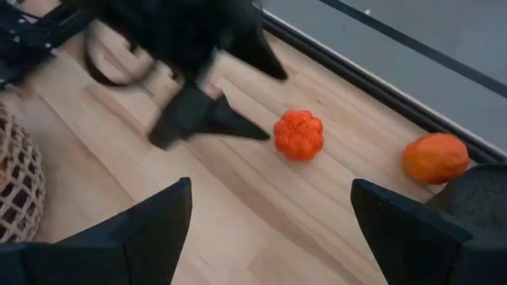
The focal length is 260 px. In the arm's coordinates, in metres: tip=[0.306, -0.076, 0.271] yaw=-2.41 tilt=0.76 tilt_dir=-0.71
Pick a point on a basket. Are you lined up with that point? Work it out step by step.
Basket: at (21, 174)
Going straight down, the gripper lands at: (282, 232)
Offset right in the picture ≈ -0.361 m
Offset up in the picture ≈ 0.074 m
Picture right, in the arm's axes = (cos(yaw), sin(yaw)) = (cos(-2.41), sin(-2.41)) = (-0.744, -0.668)
Picture up, in the arm's axes = (-sin(yaw), cos(yaw)) = (0.668, -0.744)
Move = offset right × picture right + offset up × picture up = -0.361 × (-0.744, -0.668) + 0.074 × (0.668, -0.744) = (0.318, 0.186) m
New position = tip + move = (0.306, -0.076) + (0.318, 0.186) = (0.624, 0.110) m
Length of the move = √(0.318² + 0.186²) = 0.368 m
Lined up (within 0.02 m)? 0.368 ≥ 0.02, so no
